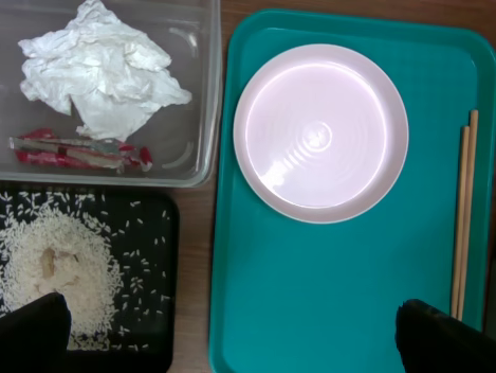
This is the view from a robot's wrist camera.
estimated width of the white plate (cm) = 19
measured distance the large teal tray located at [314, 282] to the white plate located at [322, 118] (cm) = 18
